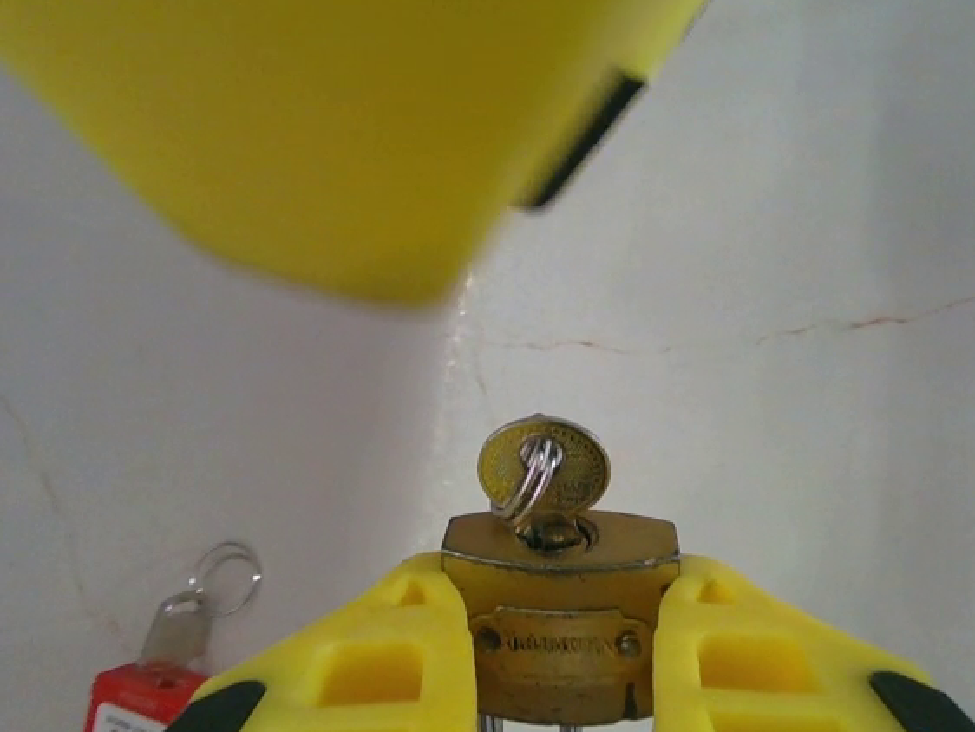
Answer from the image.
For alignment with the brass padlock @ [559, 630], what lateral step should the arm take (cm)? Tell me briefly.
It comes to 0.1cm to the left.
distance from fingertips to the red padlock @ [144, 720] (cm)? Tell me briefly.
It's 17.2cm.
What is the distance between the camera and the brass padlock @ [559, 630] (cm)? Tell me briefly.
That's 8.0cm.
